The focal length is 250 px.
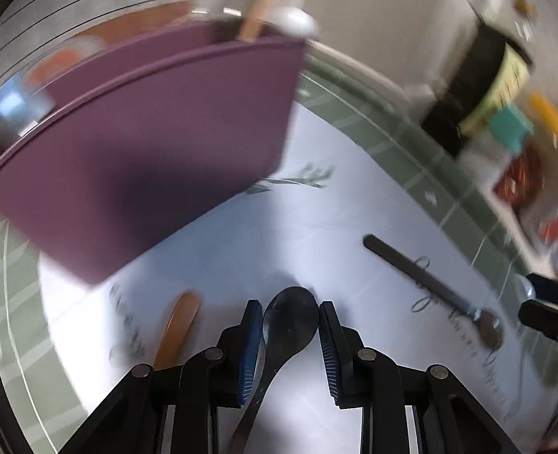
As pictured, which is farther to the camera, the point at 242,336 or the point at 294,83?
the point at 294,83

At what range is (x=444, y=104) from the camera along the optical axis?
0.752ft

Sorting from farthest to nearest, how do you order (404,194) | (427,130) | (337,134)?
(427,130), (337,134), (404,194)

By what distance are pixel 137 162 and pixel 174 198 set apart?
0.126 ft

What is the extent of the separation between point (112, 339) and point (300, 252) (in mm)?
132

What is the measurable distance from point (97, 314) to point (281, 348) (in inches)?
4.53

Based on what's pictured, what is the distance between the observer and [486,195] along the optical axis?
0.231m

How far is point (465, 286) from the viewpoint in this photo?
15.7cm

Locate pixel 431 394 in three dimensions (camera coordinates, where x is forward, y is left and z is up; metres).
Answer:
(0.048, -0.044, -0.048)

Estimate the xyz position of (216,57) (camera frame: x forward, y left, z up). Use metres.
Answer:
(0.081, 0.026, 0.070)

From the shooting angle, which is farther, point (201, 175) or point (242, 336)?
point (201, 175)

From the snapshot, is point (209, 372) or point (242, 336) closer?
point (209, 372)

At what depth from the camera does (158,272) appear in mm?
135

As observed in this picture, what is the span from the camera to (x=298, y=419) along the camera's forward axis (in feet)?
0.333

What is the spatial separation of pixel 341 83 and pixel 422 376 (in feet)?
0.962

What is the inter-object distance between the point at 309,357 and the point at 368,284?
62 millimetres

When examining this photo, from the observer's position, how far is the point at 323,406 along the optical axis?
10.7cm

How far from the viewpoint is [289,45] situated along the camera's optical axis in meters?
0.099

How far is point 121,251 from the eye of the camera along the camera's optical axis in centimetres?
12.3

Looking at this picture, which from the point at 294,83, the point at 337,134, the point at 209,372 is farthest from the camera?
the point at 337,134

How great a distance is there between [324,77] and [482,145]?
20.7 cm

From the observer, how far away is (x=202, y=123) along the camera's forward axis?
105 mm

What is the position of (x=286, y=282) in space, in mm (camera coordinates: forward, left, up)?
(144, -5, -33)
